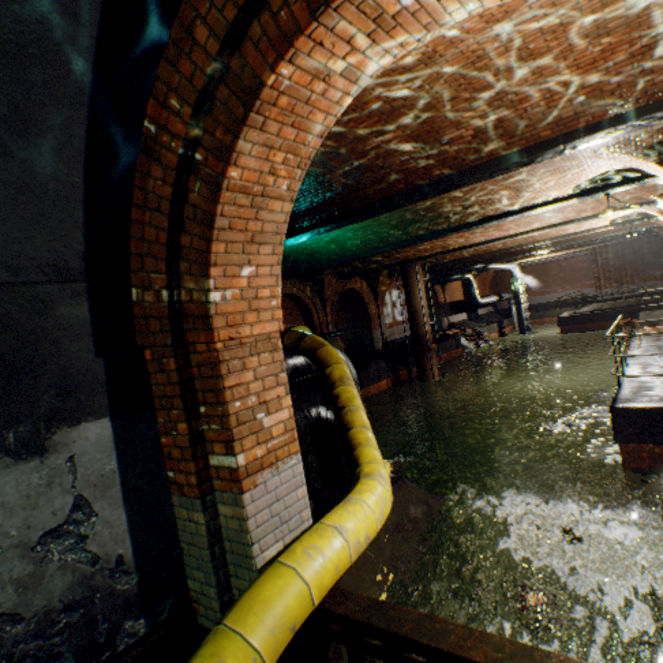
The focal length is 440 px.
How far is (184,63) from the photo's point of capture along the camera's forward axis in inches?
101

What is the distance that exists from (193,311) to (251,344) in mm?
497

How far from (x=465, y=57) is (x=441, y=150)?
201 cm

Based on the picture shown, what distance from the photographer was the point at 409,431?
74.4ft

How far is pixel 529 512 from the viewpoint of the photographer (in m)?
15.5

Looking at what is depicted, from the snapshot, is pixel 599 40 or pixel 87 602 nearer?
pixel 87 602

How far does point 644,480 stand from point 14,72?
9843mm

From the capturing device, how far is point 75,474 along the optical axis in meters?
2.80

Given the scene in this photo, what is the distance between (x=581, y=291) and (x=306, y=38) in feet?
149

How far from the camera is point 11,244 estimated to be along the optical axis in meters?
2.52

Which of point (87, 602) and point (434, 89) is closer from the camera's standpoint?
point (87, 602)

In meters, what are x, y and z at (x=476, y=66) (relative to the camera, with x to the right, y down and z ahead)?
(1.46, -2.68, 4.51)

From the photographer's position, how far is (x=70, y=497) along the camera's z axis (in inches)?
109

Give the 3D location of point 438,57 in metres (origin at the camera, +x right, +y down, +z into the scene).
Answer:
(1.01, -2.58, 4.21)

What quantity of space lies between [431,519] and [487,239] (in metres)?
13.4

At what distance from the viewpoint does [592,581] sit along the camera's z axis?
435 centimetres

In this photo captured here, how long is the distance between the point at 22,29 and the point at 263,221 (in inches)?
63.5

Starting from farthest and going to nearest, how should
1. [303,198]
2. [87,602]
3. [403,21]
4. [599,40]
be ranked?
[303,198], [599,40], [87,602], [403,21]

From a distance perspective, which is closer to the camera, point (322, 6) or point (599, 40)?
point (322, 6)

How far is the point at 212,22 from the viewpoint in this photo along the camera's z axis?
2398mm

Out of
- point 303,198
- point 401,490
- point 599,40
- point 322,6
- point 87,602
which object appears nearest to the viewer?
point 322,6

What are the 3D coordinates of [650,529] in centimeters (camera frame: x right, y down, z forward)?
(592, 371, 826)

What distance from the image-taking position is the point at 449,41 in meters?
3.95
